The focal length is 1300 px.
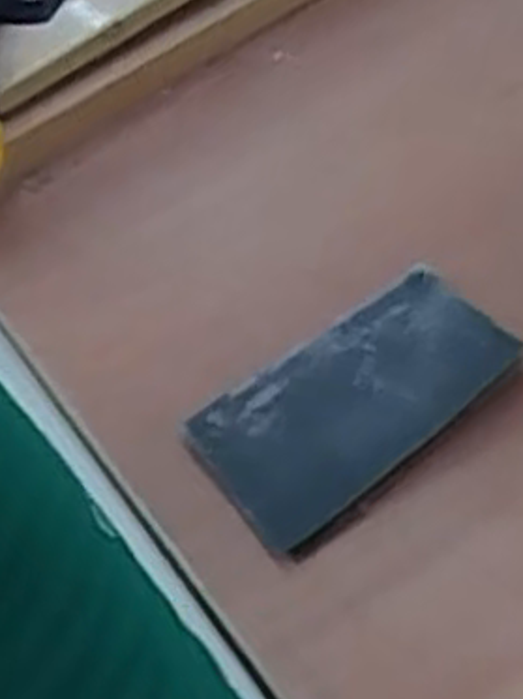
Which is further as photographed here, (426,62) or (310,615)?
(426,62)

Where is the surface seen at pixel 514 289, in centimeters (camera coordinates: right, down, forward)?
(9.6, -2.3, 48.9)

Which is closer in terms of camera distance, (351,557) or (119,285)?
(351,557)

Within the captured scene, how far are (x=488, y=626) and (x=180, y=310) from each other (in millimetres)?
171

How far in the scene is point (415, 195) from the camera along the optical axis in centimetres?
52.0

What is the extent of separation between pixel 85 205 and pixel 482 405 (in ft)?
0.645

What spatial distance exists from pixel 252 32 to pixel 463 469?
0.773 ft

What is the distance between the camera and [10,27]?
57.0 centimetres

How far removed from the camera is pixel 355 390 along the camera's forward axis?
467 mm

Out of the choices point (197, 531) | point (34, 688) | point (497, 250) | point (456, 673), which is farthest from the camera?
point (497, 250)

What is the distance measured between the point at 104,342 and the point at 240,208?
0.271 feet

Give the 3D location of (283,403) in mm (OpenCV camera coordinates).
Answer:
(8, 20, 470)

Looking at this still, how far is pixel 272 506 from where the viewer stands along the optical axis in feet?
1.478

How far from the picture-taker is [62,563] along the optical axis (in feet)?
0.985

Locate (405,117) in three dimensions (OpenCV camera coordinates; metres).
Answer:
(0.060, -0.096, 0.542)

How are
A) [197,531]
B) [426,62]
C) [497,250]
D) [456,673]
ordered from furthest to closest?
[426,62], [497,250], [197,531], [456,673]

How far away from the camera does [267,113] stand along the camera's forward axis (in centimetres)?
56.2

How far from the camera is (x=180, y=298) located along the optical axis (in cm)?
50.6

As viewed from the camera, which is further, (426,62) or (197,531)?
(426,62)

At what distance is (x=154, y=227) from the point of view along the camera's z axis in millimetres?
542

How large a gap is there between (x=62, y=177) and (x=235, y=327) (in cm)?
12.3

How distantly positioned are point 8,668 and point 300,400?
20.3cm

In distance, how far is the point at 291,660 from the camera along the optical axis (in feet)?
1.387
